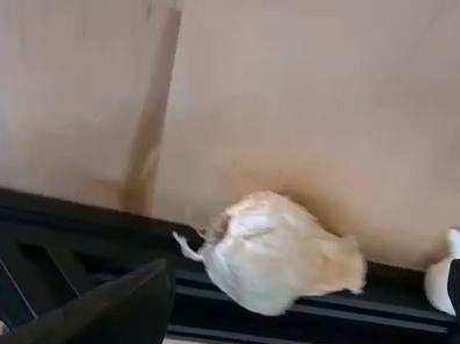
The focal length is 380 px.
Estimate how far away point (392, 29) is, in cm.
9.2
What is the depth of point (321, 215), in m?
0.149
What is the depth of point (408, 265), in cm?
17.9
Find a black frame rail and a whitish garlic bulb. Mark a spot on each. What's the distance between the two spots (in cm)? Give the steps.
Black frame rail: at (46, 222), depth ≈ 13.6 cm
Whitish garlic bulb: at (277, 253), depth ≈ 12.4 cm
Offset across the image ≈ 8.5 cm
Depth offset = 13.6 − 12.4 = 1.2 cm
Distance = √(offset across the image² + depth offset²) = √(8.5² + 1.2²) = 8.6 cm
